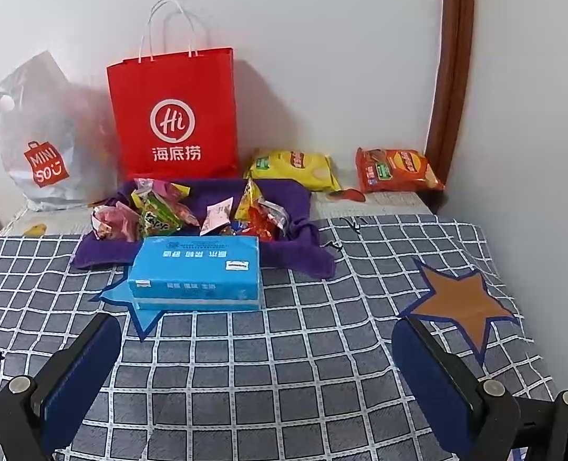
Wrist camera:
In camera coordinates, the spot at pixel <317, 313> has a depth of 38.6 cm.
The segment joining the spot at pixel <317, 313> and the spot at pixel <322, 61> has a length of 49.4 cm.
In this image, the depth of the spot at pixel <346, 83> is roughly 62.8 cm.
Between the spot at pixel <322, 61> and the spot at pixel <419, 280>, the object deeper in the scene is the spot at pixel <322, 61>.
